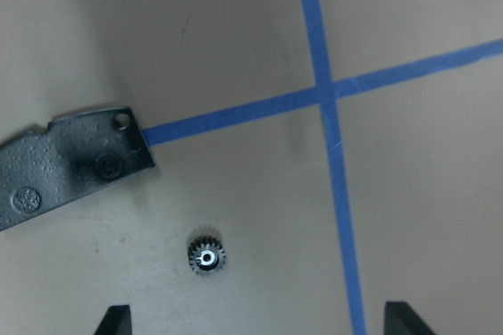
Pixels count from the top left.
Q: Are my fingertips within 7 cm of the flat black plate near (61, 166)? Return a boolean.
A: false
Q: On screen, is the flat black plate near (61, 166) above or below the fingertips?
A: above
